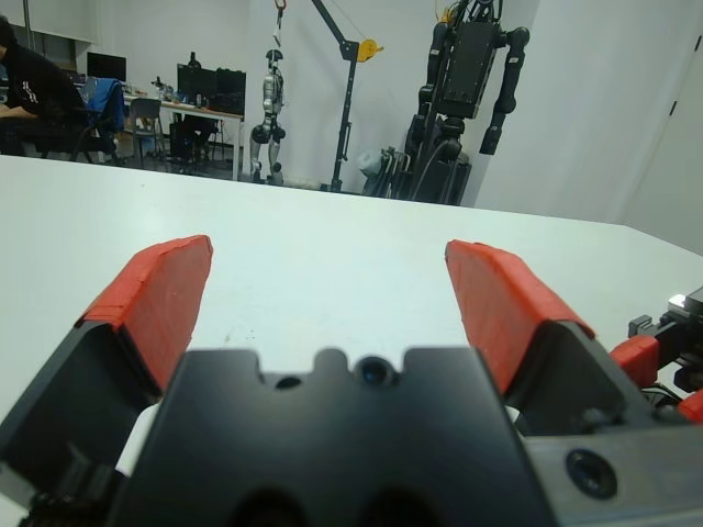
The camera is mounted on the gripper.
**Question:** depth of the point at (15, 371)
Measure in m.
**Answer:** 0.176 metres

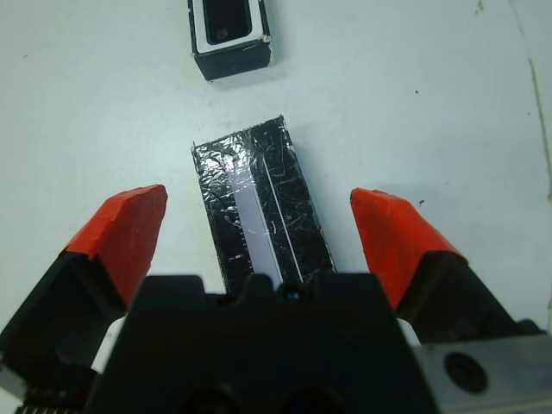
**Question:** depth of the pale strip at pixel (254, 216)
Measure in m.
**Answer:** 0.132 metres

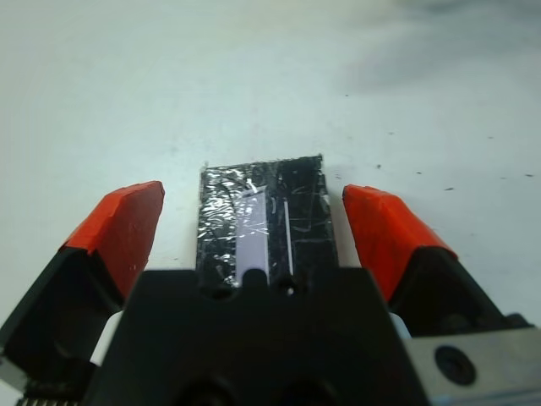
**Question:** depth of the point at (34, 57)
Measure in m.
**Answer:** 0.191 metres

